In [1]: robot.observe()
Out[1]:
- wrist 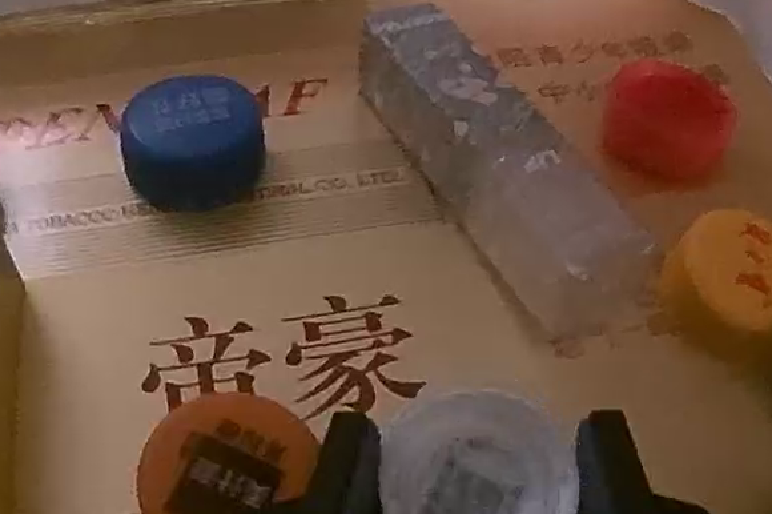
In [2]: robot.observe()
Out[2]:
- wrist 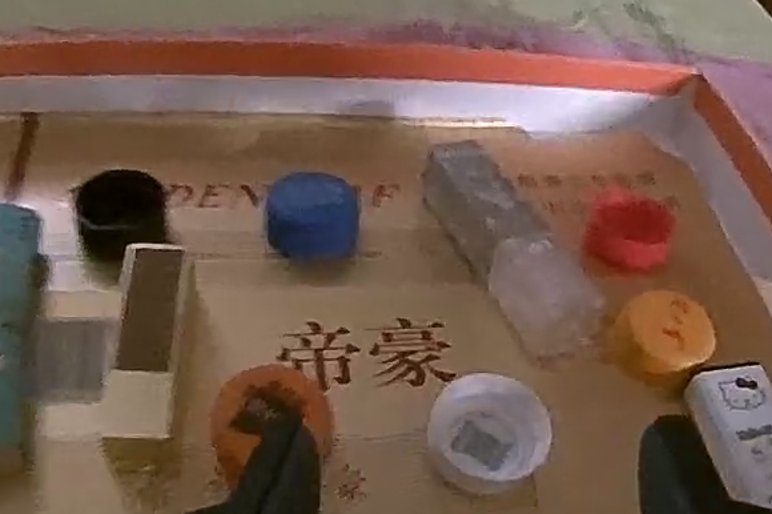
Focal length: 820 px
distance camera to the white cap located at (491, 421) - 212 millimetres
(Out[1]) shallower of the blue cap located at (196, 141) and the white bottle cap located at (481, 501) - the white bottle cap
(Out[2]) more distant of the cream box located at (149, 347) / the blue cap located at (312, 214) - the blue cap
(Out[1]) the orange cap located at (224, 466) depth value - 111 millimetres
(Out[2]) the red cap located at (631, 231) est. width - 29 millimetres
